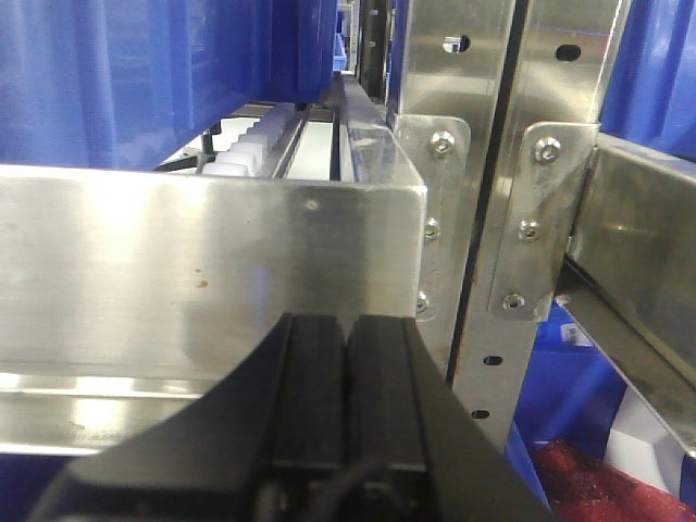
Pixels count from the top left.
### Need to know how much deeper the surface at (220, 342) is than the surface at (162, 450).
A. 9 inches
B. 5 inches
B

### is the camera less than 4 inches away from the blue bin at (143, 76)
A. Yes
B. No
B

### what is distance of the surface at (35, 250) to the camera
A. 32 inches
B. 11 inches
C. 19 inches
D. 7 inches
D

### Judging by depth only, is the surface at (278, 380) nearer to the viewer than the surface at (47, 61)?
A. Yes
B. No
A

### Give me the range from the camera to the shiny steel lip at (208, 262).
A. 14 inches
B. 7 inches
B

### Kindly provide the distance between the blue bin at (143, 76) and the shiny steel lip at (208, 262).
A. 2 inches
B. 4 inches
B

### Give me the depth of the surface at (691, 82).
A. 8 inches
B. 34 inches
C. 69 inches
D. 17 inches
D

